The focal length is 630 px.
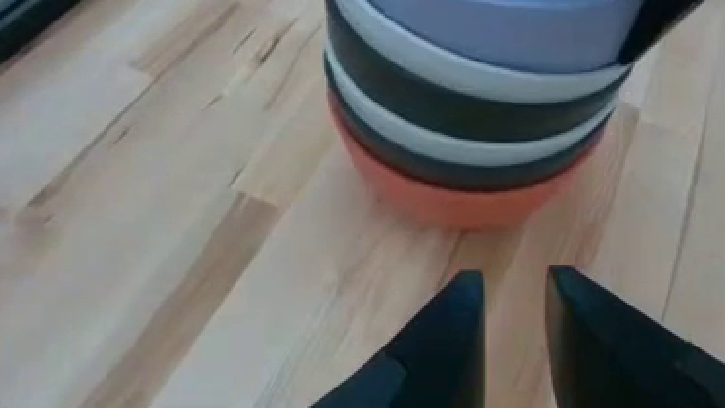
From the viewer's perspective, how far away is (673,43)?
455 mm

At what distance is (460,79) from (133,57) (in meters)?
0.291

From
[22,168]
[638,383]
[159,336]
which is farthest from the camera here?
[22,168]

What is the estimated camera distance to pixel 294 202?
38.1cm

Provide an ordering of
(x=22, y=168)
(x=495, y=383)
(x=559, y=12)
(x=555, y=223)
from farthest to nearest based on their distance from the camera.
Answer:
(x=22, y=168) > (x=555, y=223) > (x=495, y=383) > (x=559, y=12)

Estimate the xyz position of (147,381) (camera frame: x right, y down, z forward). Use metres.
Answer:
(-0.101, 0.085, 0.322)

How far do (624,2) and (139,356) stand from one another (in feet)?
0.899

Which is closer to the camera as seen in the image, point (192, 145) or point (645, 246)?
point (645, 246)

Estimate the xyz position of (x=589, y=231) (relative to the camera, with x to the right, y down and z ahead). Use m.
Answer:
(0.135, 0.016, 0.362)

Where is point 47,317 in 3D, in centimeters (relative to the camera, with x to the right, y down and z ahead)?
(-15.6, 5.6, 34.3)

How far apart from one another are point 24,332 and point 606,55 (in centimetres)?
30.4

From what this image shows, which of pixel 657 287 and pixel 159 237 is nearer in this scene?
pixel 657 287

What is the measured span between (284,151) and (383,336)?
138 mm

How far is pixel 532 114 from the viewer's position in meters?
0.249

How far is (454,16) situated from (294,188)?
186 millimetres

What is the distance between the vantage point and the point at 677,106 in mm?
419

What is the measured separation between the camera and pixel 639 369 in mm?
65

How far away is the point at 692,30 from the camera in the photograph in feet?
1.522

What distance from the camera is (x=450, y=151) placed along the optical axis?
0.270 m

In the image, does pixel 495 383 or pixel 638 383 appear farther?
pixel 495 383

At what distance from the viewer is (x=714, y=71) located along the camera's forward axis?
43.8 centimetres

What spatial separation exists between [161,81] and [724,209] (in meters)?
0.373

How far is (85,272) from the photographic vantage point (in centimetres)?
35.7
